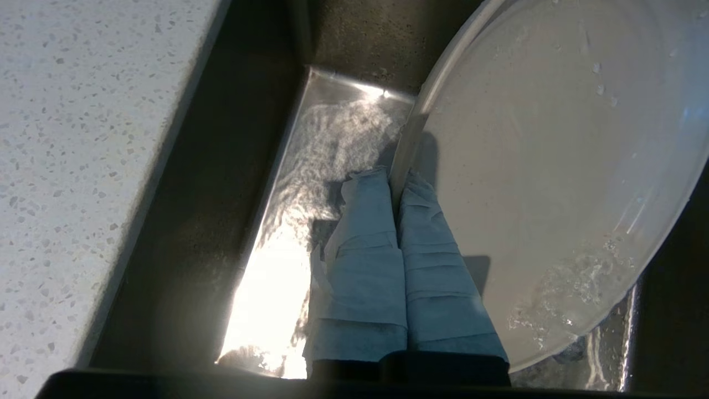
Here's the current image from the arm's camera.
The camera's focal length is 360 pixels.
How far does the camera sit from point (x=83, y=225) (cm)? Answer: Point (x=83, y=225) sits about 19.3 centimeters away.
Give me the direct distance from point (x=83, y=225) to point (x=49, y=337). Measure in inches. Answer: Somewhere around 2.3 inches.
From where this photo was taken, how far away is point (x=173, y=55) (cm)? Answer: About 21.7 centimeters.
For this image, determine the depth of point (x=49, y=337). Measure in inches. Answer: Looks like 7.2 inches.
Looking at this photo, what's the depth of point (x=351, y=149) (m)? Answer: Somewhere near 0.455 meters.
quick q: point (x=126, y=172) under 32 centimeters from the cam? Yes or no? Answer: yes
